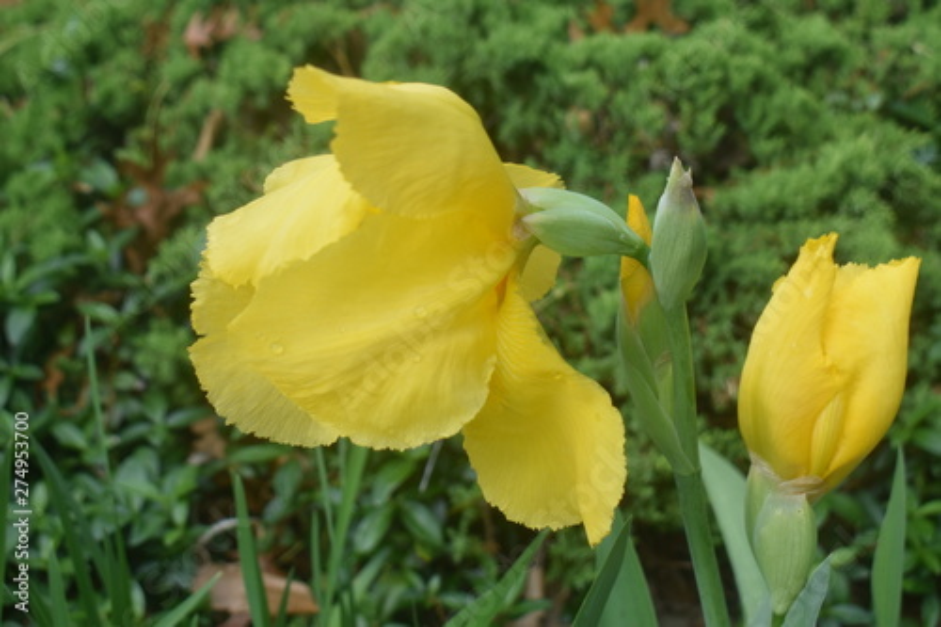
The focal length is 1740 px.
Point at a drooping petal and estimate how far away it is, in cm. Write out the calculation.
Pixel: (382, 330)
Edges: (258, 371), (514, 262)
Span in the image = sqrt((514 - 258)^2 + (371 - 262)^2) = 278 px
Actual span: about 6.3 cm
Depth = focal length * actual span / span in the image = 1740 * 6.3 / 278 = 39.4 cm
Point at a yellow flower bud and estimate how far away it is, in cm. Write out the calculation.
Pixel: (827, 366)
Edges: (789, 479), (859, 266)
Span in the image = sqrt((859 - 789)^2 + (479 - 266)^2) = 224 px
Actual span: about 5.5 cm
Depth = focal length * actual span / span in the image = 1740 * 5.5 / 224 = 42.7 cm
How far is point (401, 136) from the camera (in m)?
0.39
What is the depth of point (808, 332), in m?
0.42
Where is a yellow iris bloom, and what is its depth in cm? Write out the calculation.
Pixel: (405, 307)
Edges: (281, 168), (608, 530)
Span in the image = sqrt((608 - 281)^2 + (530 - 168)^2) = 488 px
Actual span: about 11.1 cm
Depth = focal length * actual span / span in the image = 1740 * 11.1 / 488 = 39.6 cm
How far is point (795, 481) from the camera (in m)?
0.44
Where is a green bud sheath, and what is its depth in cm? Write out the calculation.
Pixel: (678, 240)
Edges: (672, 307), (678, 160)
Span in the image = sqrt((678 - 672)^2 + (307 - 160)^2) = 147 px
Actual span: about 3.5 cm
Depth = focal length * actual span / span in the image = 1740 * 3.5 / 147 = 41.4 cm
